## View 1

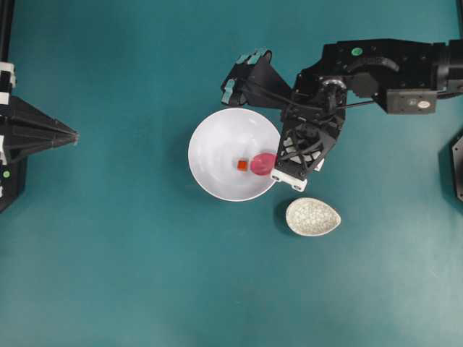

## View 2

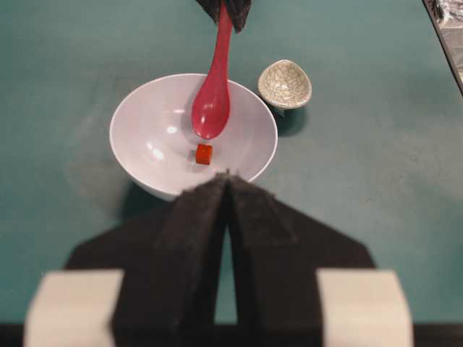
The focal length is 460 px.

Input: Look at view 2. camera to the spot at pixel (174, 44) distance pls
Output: Maybe 580 mm.
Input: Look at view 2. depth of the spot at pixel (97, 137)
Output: Roughly 462 mm from the viewpoint.
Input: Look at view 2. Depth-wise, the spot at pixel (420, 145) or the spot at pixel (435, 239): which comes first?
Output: Should be the spot at pixel (435, 239).
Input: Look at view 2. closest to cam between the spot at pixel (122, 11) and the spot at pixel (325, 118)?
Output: Going with the spot at pixel (325, 118).
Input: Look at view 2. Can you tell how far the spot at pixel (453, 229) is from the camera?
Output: Its depth is about 421 mm.
